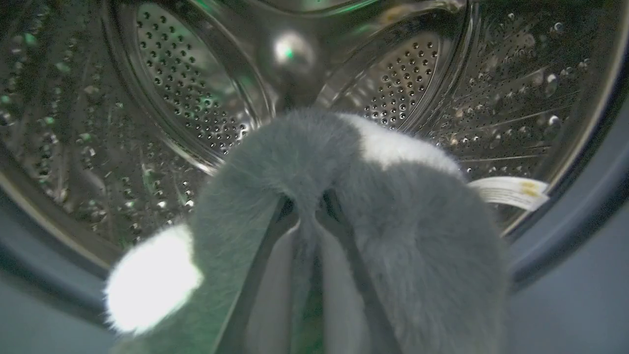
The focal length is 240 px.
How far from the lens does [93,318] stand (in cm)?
14.1

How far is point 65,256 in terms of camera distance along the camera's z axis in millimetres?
143

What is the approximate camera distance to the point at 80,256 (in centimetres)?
15.1

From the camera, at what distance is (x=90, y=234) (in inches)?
6.39

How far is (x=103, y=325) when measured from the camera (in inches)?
5.61

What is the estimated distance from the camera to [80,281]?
0.145 metres

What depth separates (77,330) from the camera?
13.0cm
